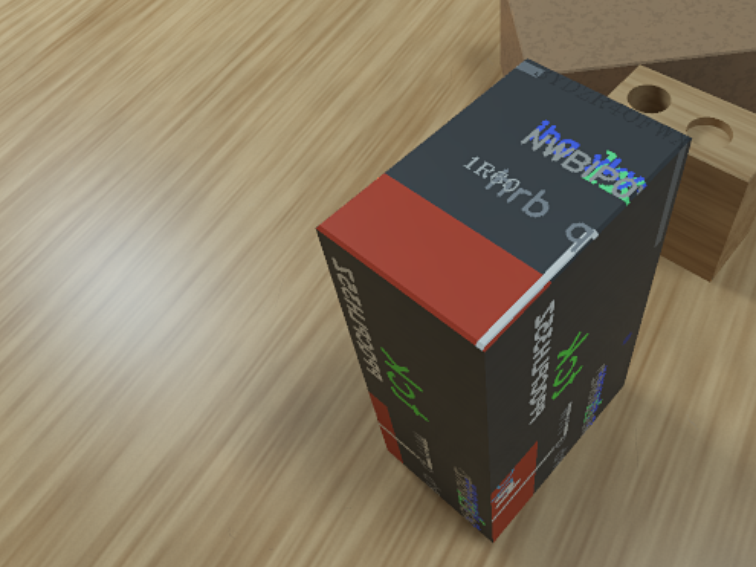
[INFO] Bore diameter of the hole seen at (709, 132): 0.6 inches
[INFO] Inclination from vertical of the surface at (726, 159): 89°
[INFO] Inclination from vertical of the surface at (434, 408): 0°
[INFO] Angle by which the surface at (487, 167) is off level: 0°
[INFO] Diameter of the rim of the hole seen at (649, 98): 0.6 inches
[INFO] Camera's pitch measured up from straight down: 37°
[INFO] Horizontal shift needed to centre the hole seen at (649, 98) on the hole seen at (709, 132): 1.0 inches
